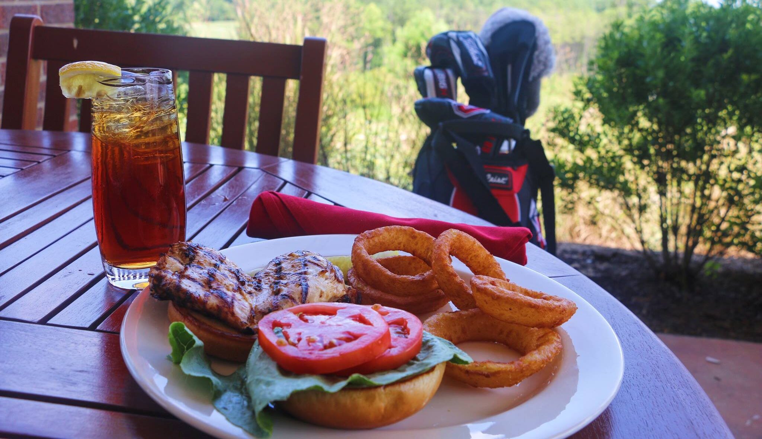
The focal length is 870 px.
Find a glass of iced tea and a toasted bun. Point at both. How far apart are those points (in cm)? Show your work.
Glass of iced tea: pixel (136, 173), depth ≈ 59.6 cm
Toasted bun: pixel (366, 402), depth ≈ 45.7 cm
Gap in the image plane ≈ 20.3 cm
Depth gap = 59.6 - 45.7 = 13.9 cm
Distance = sqrt(gap in the image plane^2 + depth gap^2) = sqrt(20.3^2 + 13.9^2) = 24.6 cm
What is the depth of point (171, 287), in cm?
52.3
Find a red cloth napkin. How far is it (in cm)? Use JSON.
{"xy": [356, 220], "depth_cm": 72.3}
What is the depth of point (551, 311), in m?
0.55
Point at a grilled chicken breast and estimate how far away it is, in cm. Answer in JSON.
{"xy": [242, 289], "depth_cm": 55.0}
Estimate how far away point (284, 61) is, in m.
1.07
